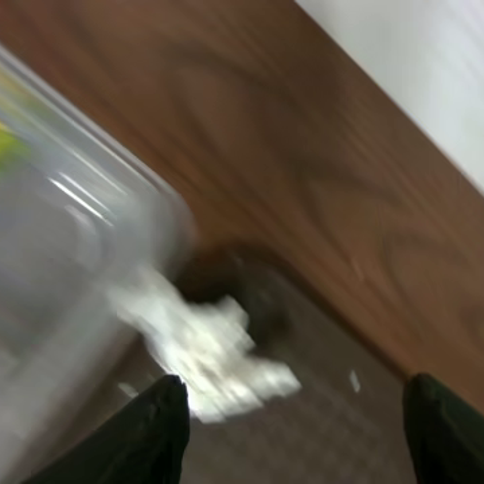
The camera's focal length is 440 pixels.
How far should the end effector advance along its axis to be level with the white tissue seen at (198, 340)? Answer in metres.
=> 0.130 m
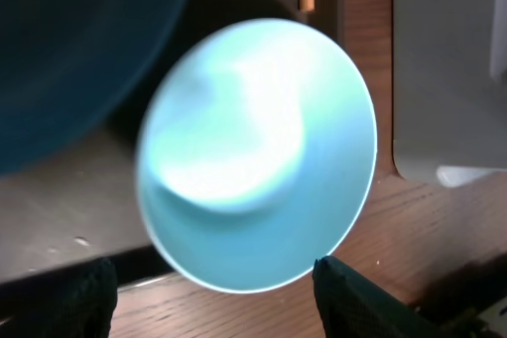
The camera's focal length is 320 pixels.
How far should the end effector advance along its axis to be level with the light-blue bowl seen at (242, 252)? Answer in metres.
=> 0.058 m
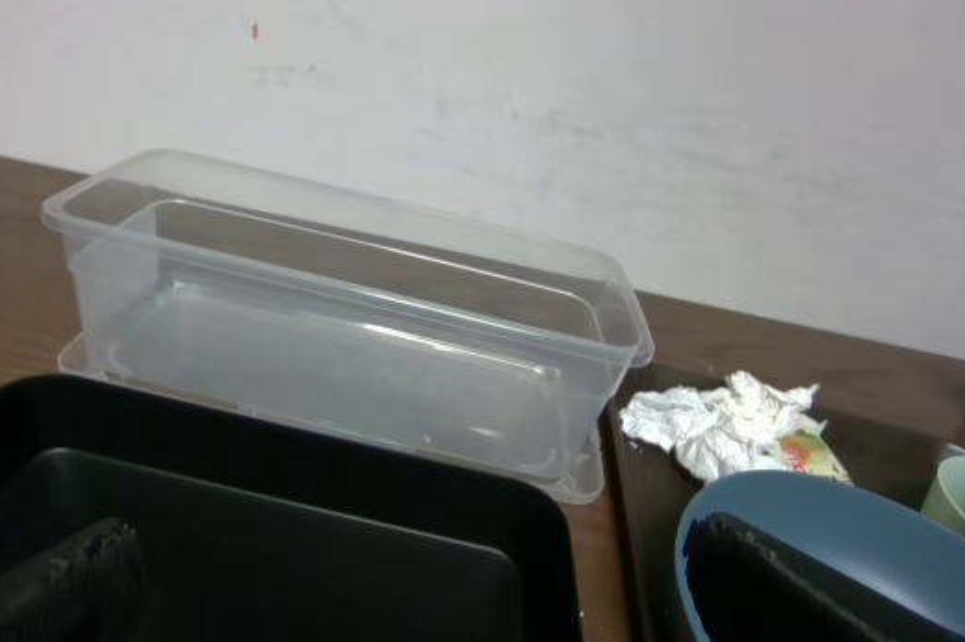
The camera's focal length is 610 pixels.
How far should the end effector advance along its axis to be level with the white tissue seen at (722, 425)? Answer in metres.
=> 0.265 m
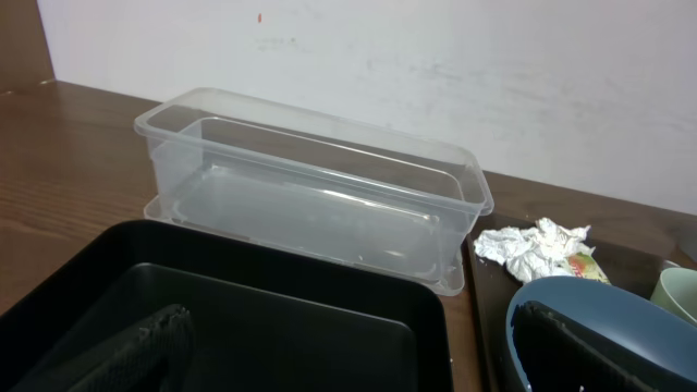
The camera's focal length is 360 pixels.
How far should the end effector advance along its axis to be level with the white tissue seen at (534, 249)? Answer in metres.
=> 0.265 m
